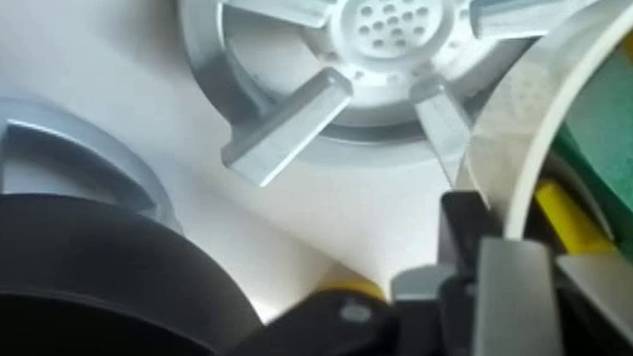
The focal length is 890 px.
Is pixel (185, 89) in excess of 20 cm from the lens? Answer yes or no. Yes
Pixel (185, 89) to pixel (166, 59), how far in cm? 1.4 cm
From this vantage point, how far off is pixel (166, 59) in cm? 28.9 cm
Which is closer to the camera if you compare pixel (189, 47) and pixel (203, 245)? Pixel (189, 47)
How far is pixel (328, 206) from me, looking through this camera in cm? 34.3 cm
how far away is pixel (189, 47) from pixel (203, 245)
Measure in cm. 10.3 cm
